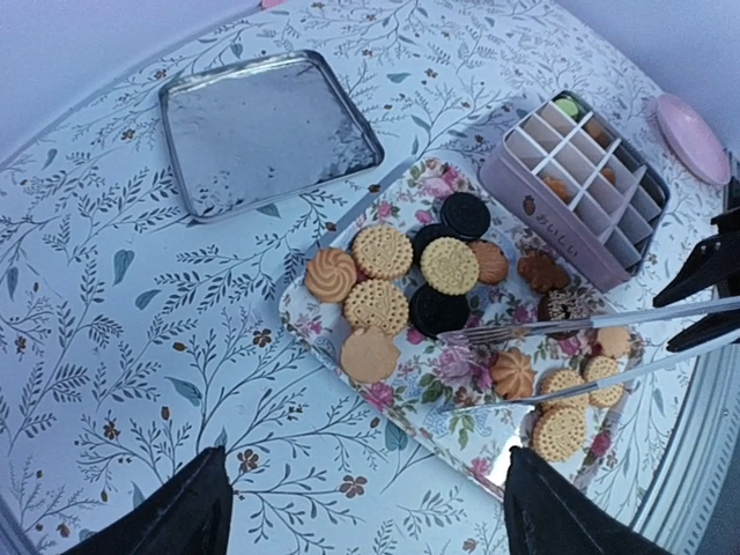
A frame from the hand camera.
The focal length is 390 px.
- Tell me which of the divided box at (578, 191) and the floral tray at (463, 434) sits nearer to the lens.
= floral tray
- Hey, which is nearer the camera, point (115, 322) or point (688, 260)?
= point (688, 260)
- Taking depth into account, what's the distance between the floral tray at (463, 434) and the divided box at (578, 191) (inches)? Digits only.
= 9.6
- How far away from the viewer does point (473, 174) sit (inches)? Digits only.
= 14.9
